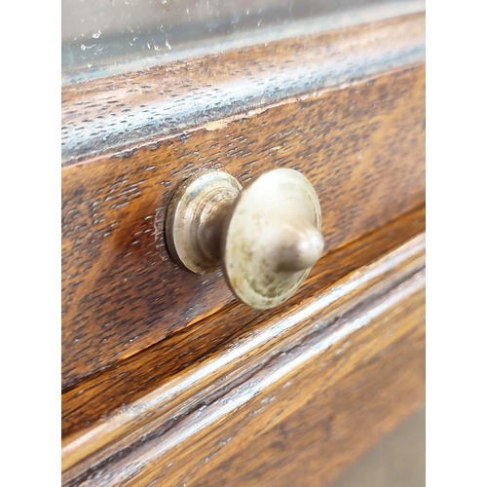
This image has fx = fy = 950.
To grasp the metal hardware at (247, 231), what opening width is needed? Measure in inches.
0.8 inches
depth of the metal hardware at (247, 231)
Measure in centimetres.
12.3 centimetres
